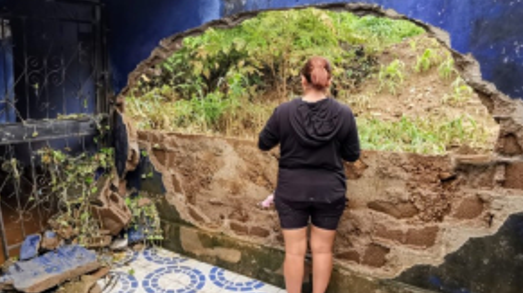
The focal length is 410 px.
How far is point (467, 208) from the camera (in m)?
2.912
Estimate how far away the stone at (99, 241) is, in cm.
436.7
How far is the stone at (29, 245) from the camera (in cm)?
410.5
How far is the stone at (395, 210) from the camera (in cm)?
319.5
